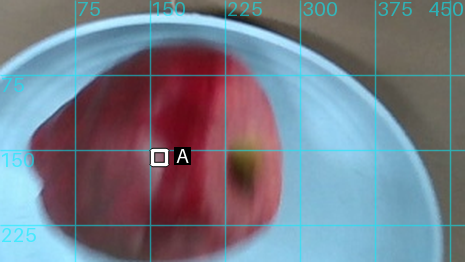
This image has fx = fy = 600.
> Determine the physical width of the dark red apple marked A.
73 mm
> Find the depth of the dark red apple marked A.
157 mm
